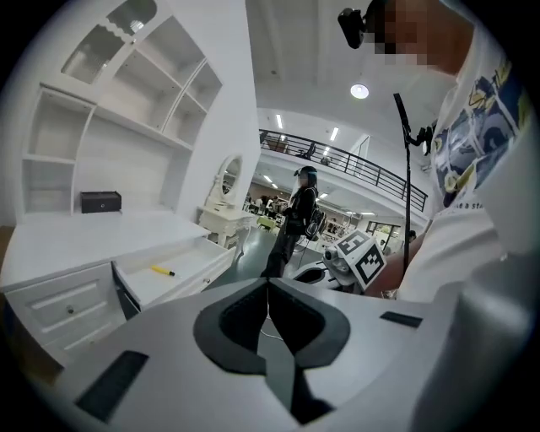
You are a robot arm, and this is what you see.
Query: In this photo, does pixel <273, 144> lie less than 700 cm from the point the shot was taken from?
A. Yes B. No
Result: A. Yes
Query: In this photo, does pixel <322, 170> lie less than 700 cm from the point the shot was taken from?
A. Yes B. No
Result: A. Yes
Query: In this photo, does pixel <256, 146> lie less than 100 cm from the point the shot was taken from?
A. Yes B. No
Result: B. No
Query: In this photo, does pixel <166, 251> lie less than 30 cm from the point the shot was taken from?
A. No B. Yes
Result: A. No
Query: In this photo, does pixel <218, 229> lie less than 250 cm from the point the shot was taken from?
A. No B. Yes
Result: B. Yes
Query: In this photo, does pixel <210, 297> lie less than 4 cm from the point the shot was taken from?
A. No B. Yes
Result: A. No
